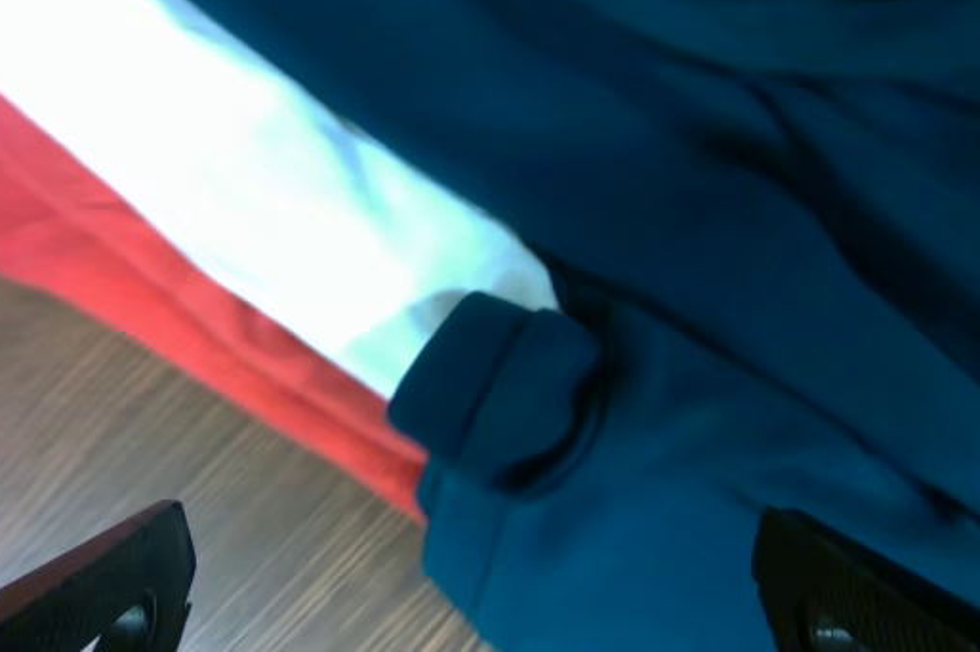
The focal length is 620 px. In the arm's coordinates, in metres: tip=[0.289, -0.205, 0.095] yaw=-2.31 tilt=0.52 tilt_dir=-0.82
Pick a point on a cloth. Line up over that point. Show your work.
Cloth: pixel (294, 210)
Where the gripper would land: (476, 470)
Gap right in the picture ≈ -0.051 m
Gap up in the picture ≈ 0.067 m
Picture right, in the arm's axes = (cos(yaw), sin(yaw)) = (cos(-2.31), sin(-2.31)) = (-0.674, -0.739)
Picture up, in the arm's axes = (-sin(yaw), cos(yaw)) = (0.739, -0.674)
Move = gap right × picture right + gap up × picture up = -0.051 × (-0.674, -0.739) + 0.067 × (0.739, -0.674) = (0.084, -0.007) m
Goal = tip + move = (0.289, -0.205) + (0.084, -0.007) = (0.373, -0.212) m
Distance to move = √(0.084² + (-0.007)²) = 0.084 m
Lined up before moving (within 0.02 m)? 0.084 ≥ 0.02, so no
